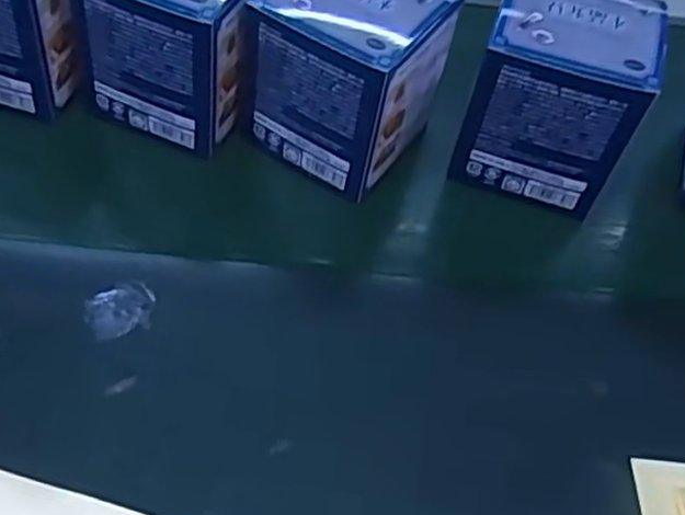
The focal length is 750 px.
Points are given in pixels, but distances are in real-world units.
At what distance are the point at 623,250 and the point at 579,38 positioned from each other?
0.493 feet

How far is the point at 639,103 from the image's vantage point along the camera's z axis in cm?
35.6

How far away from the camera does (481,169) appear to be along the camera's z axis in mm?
415

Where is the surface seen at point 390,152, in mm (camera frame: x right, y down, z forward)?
(26, -57, 406)

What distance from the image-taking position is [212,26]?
349 mm

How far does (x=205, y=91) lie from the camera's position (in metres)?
0.379

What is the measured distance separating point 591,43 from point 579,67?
0.055 ft

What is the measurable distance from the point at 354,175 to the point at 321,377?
0.360 ft

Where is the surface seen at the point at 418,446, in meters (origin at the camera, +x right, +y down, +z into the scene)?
(0.033, 0.082, 0.327)

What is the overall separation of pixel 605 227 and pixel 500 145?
0.105 m

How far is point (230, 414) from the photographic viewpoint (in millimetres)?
321

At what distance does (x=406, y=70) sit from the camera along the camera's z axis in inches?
14.19

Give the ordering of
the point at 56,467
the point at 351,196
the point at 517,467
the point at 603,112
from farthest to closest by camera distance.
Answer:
the point at 351,196 → the point at 603,112 → the point at 517,467 → the point at 56,467

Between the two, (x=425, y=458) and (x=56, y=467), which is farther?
(x=425, y=458)

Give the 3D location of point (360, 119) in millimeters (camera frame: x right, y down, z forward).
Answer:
(9, -67, 365)

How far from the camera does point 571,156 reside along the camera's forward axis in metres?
0.388

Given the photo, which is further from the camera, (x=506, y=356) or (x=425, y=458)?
(x=506, y=356)

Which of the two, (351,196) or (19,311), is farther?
(351,196)

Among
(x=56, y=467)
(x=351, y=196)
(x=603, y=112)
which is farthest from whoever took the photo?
(x=351, y=196)

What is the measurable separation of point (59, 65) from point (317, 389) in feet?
0.735

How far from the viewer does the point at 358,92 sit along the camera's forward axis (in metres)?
0.354

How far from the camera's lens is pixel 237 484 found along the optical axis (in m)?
0.300

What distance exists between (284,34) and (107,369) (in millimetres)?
177
